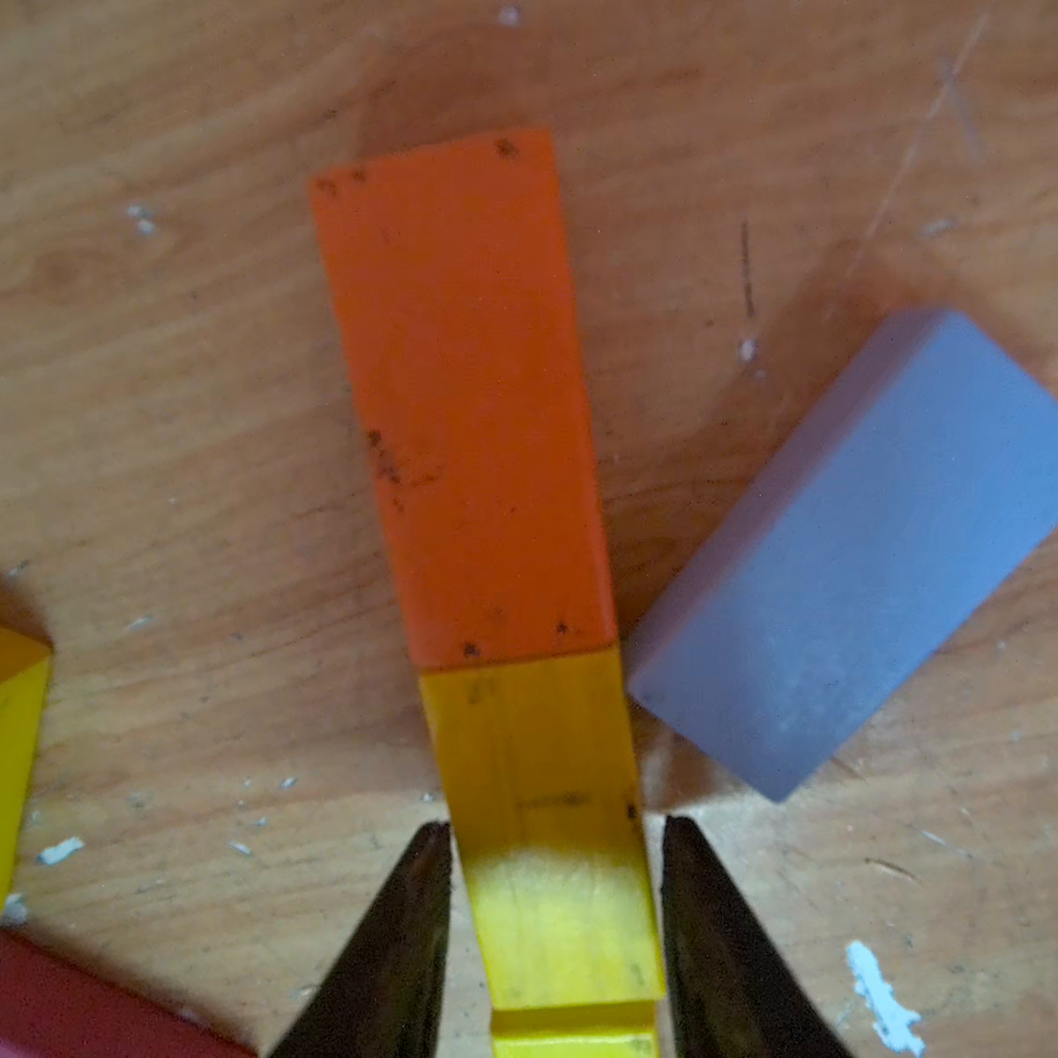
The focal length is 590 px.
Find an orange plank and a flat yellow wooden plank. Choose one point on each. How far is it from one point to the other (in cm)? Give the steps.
Orange plank: pixel (464, 395), depth ≈ 7.4 cm
Flat yellow wooden plank: pixel (539, 761), depth ≈ 8.6 cm
Gap in the image plane ≈ 4.8 cm
Depth gap = 8.6 - 7.4 = 1.2 cm
Distance = sqrt(gap in the image plane^2 + depth gap^2) = sqrt(4.8^2 + 1.2^2) = 4.9 cm
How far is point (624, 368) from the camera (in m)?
0.09
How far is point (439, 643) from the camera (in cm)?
8.2
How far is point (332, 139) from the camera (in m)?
0.08
